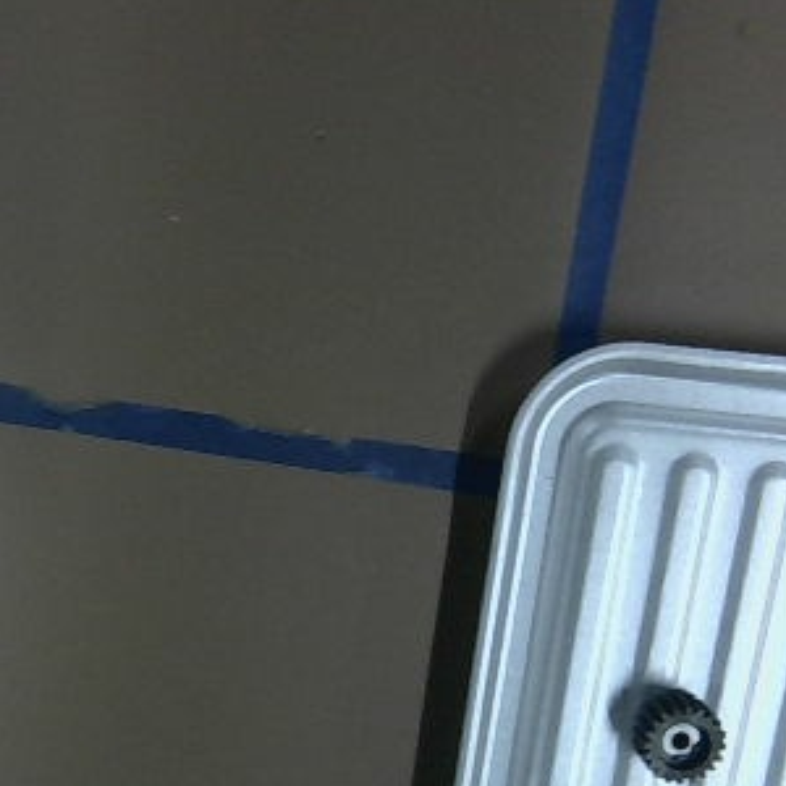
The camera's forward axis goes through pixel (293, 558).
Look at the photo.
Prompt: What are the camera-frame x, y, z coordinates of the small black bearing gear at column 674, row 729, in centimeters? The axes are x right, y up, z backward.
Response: 9.5, -4.3, -30.5

